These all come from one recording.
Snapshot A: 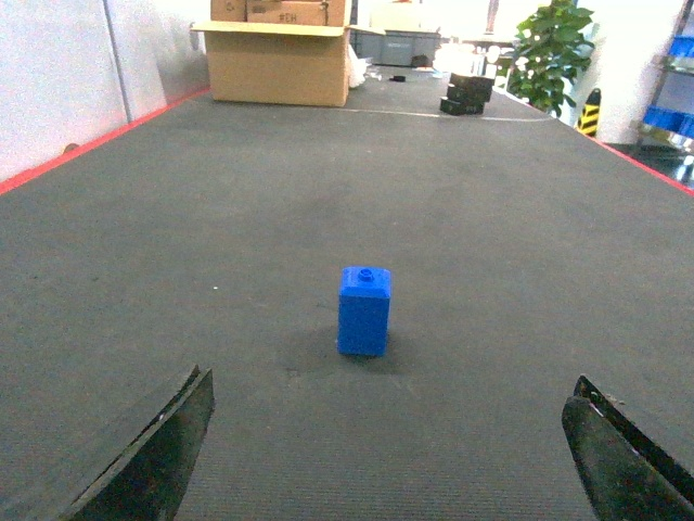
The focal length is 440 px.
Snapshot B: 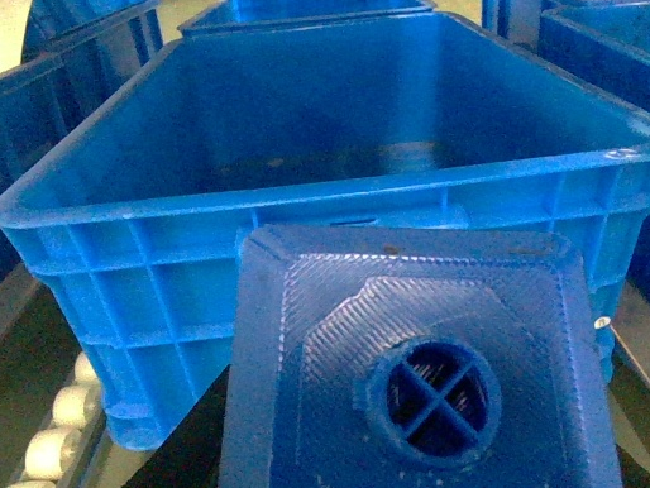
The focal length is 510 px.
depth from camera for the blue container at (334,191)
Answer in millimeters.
I'd say 210 millimeters.
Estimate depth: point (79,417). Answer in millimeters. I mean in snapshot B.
Somewhere near 353 millimeters.
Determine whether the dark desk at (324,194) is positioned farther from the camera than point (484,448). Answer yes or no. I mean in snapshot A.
Yes
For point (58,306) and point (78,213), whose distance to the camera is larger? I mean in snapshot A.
Looks like point (78,213).
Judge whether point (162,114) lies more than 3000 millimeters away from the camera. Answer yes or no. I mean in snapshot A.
No
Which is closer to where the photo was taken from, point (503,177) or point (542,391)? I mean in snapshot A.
Point (542,391), it seems.
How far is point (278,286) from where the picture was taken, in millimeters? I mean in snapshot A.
Maybe 502 millimeters.
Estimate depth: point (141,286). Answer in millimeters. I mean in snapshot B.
240 millimeters.
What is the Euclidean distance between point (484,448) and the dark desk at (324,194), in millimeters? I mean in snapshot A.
Straight line: 537 millimeters.
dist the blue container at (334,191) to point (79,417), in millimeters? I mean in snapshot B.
Somewhere around 263 millimeters.
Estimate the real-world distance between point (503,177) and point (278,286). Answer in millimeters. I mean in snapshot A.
Around 606 millimeters, point to point.
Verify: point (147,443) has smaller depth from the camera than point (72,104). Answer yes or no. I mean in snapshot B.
Yes
